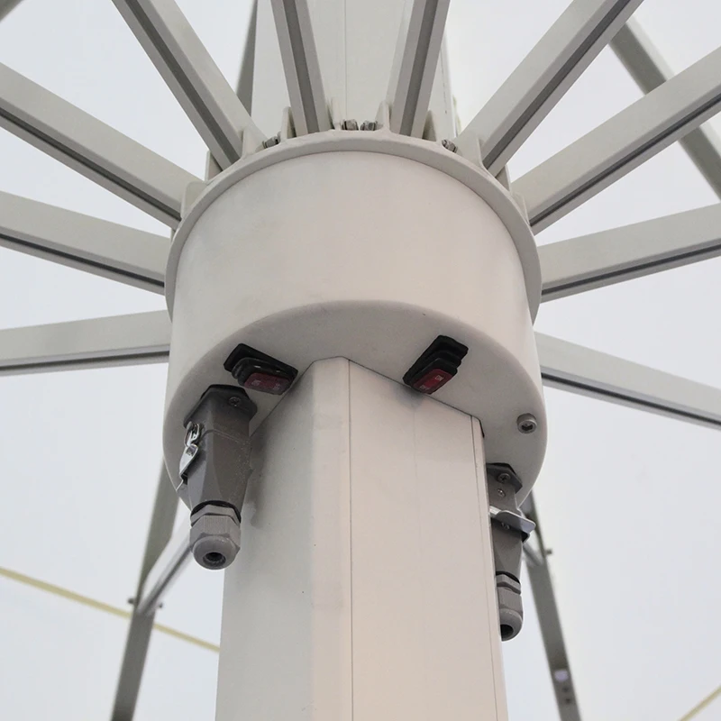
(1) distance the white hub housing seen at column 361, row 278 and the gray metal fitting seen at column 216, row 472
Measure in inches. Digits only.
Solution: 5.8
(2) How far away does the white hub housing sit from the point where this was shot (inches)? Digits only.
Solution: 38.9
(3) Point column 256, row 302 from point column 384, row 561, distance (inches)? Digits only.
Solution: 6.8
